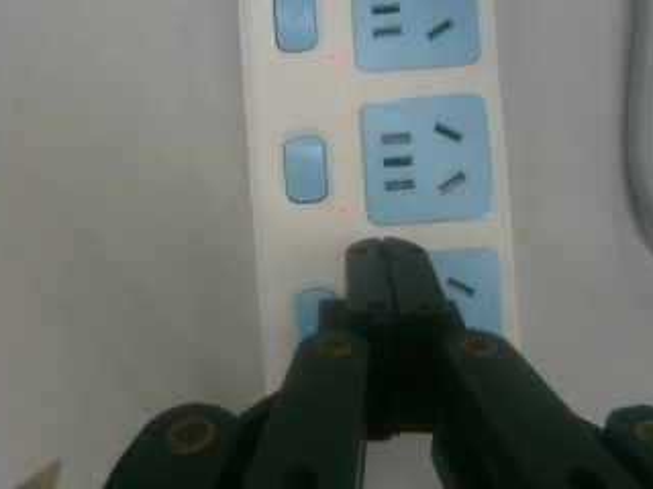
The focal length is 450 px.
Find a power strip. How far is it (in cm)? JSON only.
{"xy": [374, 153], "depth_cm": 12.1}
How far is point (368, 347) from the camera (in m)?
0.072
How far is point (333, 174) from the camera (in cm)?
12.2
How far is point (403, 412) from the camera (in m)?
0.080
